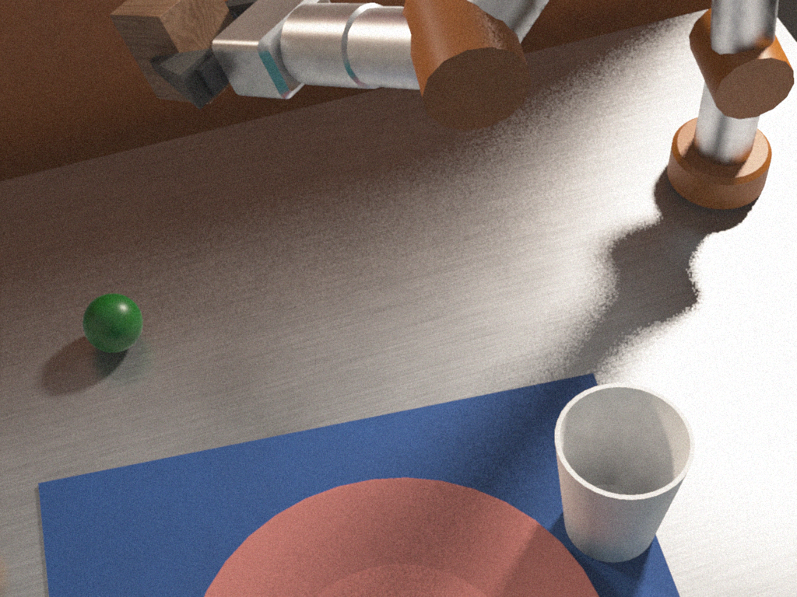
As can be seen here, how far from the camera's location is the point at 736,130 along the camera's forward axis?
1135mm

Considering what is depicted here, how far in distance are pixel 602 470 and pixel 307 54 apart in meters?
0.342

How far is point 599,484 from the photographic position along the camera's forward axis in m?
1.019

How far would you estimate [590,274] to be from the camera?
114.4cm

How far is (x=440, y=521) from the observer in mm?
992

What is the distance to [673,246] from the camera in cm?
116.1

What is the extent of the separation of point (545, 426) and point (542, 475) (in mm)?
40

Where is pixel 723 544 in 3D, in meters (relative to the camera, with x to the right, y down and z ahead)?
(0.213, 0.162, 0.996)

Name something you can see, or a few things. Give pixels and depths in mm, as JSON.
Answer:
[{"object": "cup", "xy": [620, 460], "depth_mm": 1001}]

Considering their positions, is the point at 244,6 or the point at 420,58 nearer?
the point at 420,58

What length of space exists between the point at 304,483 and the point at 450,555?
0.375 feet

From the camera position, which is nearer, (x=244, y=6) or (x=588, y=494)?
(x=588, y=494)

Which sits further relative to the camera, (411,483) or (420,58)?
(411,483)

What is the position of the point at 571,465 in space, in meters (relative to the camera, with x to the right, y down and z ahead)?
(0.112, 0.108, 0.983)

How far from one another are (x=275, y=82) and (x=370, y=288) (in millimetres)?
266

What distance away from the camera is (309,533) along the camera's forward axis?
0.986 metres

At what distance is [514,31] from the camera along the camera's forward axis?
0.813 meters

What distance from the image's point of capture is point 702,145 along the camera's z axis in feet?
3.811
